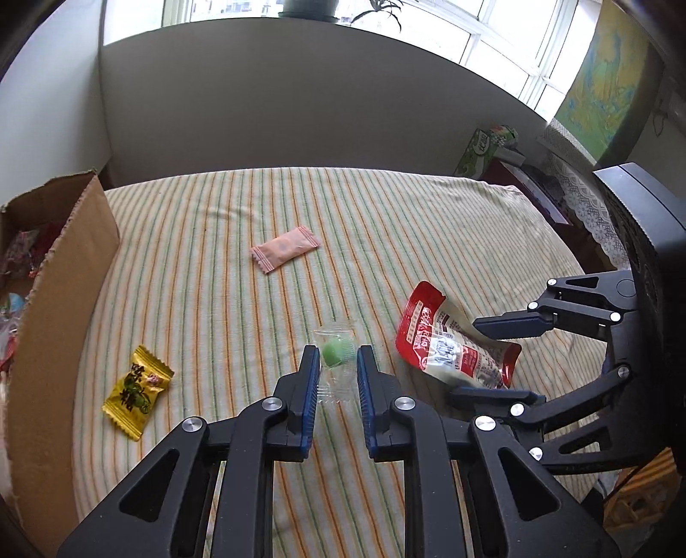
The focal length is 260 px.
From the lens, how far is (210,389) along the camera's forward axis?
0.12 meters

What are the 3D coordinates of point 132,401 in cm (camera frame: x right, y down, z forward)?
(-10.8, 6.1, 9.7)

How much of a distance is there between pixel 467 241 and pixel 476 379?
156 millimetres

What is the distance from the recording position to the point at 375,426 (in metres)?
0.07

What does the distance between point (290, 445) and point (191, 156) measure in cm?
71.1

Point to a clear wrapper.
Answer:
[337,356]

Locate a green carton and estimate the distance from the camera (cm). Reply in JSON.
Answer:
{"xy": [484, 145], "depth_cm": 69.3}

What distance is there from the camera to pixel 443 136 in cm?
70.9

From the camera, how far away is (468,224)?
26.2 centimetres

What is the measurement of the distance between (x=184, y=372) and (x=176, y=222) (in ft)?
0.40

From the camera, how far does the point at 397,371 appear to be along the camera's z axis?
0.490 ft

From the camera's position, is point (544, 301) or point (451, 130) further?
point (451, 130)

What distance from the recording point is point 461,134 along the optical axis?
710mm

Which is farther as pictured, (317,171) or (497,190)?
(497,190)

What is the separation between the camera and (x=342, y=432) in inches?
4.76

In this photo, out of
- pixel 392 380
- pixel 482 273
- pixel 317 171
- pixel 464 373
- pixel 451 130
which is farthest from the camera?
pixel 451 130

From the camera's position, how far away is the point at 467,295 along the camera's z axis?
0.20 metres

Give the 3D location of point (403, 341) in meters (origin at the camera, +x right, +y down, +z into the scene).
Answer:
(0.037, 0.032, 0.144)

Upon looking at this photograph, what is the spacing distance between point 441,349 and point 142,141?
2.438ft

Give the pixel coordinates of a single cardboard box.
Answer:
(64, 274)
